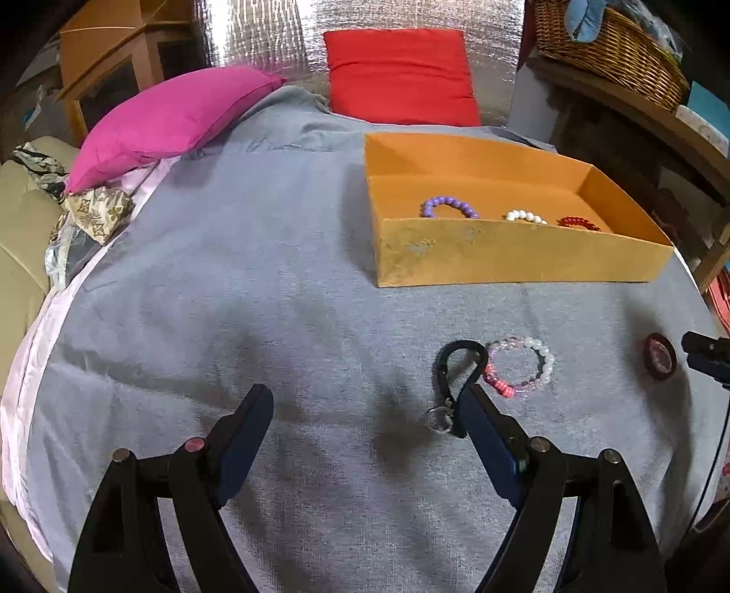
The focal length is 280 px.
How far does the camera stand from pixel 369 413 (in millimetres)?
161

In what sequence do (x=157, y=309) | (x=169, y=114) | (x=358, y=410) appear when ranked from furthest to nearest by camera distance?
(x=169, y=114) > (x=157, y=309) > (x=358, y=410)

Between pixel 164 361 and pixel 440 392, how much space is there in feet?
0.689

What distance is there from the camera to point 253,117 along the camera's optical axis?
390 mm

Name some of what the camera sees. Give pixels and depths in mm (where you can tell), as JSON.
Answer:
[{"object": "black carabiner clip", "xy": [456, 374], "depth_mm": 172}, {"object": "orange box", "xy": [502, 256], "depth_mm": 187}, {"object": "dark red bangle", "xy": [659, 363]}, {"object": "mixed pink-and-white bead bracelet", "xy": [523, 367]}]

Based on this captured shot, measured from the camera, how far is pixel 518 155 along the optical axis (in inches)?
11.52

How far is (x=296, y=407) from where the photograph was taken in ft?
0.541

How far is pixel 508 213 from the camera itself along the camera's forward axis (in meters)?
0.253

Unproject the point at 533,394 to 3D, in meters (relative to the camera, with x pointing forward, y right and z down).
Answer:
(0.157, 0.113, 0.055)

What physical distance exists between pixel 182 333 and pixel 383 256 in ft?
0.573

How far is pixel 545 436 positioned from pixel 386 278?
0.520 ft

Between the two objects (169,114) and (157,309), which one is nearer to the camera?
(157,309)

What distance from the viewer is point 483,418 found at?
8.9 centimetres

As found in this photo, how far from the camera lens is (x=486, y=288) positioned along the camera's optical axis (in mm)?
209

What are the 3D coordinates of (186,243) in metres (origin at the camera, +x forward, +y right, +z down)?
(0.269, -0.206, -0.080)

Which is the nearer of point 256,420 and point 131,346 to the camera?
point 256,420

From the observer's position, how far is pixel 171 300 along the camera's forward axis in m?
0.219

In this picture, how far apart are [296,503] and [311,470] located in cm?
2.3
